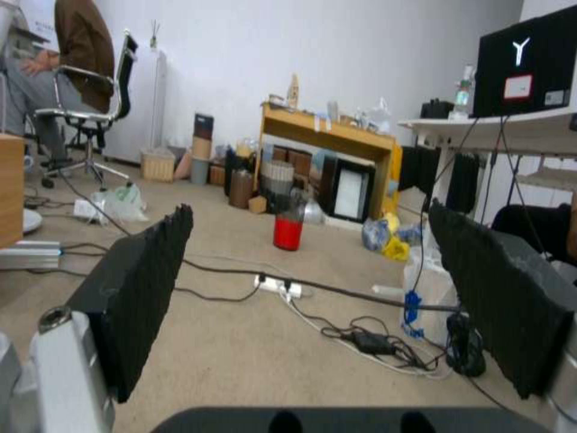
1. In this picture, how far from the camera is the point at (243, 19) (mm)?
3413 mm.
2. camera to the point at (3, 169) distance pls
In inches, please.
I'd say 31.8 in.
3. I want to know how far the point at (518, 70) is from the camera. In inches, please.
That's 41.2 in.
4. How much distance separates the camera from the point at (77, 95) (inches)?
Estimated at 74.1 in.
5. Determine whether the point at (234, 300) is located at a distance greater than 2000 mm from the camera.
no
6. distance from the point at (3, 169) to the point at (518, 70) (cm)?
Roughly 166.8 cm in a straight line.
